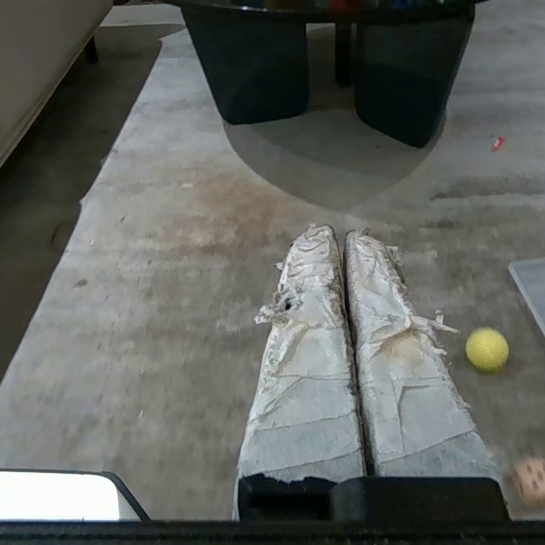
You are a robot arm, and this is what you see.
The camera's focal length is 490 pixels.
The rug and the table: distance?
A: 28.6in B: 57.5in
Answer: A
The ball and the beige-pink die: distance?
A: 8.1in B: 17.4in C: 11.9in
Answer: A
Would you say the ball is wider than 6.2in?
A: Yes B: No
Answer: B
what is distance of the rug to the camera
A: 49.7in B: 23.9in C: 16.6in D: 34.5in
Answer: D
